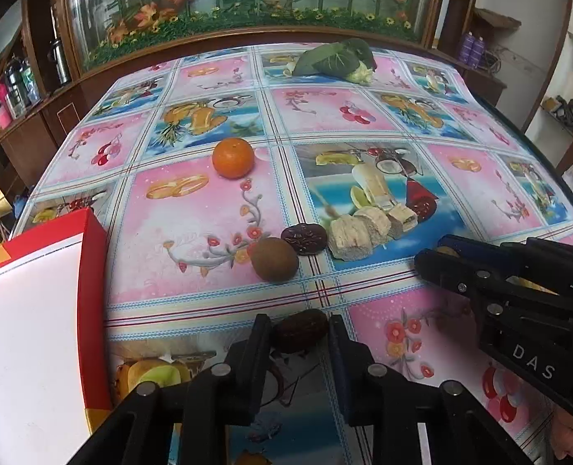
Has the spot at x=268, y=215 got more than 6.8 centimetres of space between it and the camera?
Yep
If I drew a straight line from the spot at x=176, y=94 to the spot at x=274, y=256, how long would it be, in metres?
0.326 metres
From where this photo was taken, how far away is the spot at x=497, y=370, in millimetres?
101 millimetres
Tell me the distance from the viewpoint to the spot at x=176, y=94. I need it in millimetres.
314 millimetres
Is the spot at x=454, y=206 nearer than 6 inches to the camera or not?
Nope
